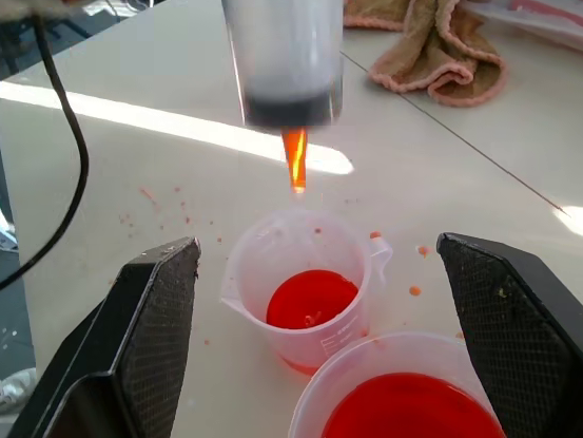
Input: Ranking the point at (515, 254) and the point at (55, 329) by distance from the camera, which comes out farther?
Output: the point at (55, 329)
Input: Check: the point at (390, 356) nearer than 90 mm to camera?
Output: no
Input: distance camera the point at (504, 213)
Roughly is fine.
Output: approx. 314 mm
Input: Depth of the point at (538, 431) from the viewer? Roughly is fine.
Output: approx. 65 mm
